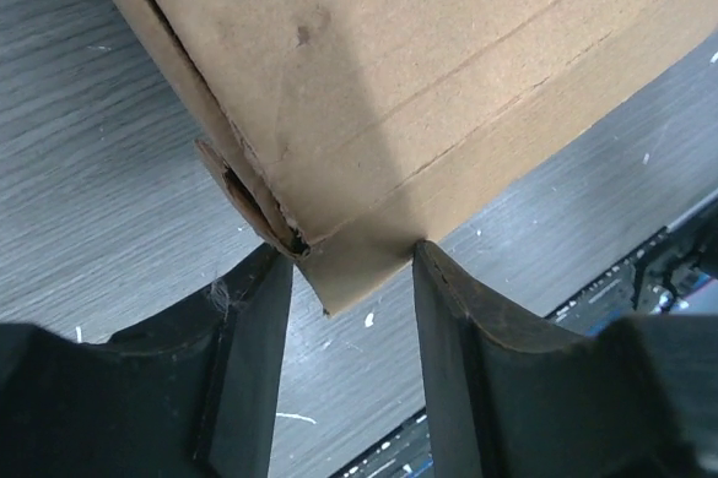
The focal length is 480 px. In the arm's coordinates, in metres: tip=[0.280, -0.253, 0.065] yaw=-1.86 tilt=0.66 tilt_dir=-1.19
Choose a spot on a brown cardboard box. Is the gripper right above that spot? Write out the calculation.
Brown cardboard box: at (381, 54)
Spot straight below the gripper: (348, 240)
Error right in the picture ≈ -0.006 m, after correcting for the viewing angle (in raw pixels, the point is right of the landing spot)
Error up in the picture ≈ 0.063 m
Picture right, in the arm's axes = (cos(yaw), sin(yaw)) = (cos(-1.86), sin(-1.86)) = (-0.285, -0.958)
Picture up, in the arm's axes = (-sin(yaw), cos(yaw)) = (0.958, -0.285)
Move = error right × picture right + error up × picture up = -0.006 × (-0.285, -0.958) + 0.063 × (0.958, -0.285) = (0.062, -0.012) m
New position = tip + move = (0.280, -0.253) + (0.062, -0.012) = (0.342, -0.265) m
Length of the move = √(0.062² + (-0.012)²) = 0.063 m
Lined up (within 0.02 m)? 0.063 ≥ 0.02, so no
